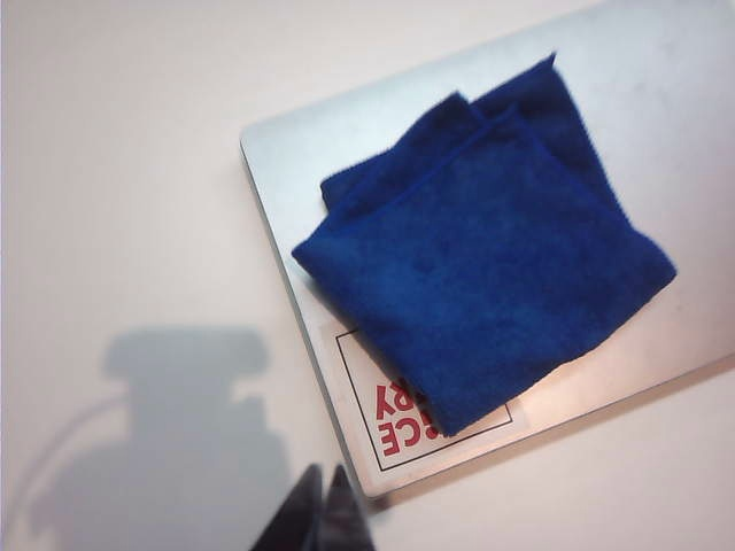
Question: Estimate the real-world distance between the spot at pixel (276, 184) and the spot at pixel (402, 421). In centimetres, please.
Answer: 15.8

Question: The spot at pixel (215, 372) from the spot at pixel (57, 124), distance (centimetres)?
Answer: 20.1

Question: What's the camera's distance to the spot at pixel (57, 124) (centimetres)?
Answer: 35.0

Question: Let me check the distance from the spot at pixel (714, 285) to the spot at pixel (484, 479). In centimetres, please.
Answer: 17.5

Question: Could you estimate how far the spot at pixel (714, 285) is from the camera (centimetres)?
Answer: 30.4

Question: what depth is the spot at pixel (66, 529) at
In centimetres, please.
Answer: 29.4

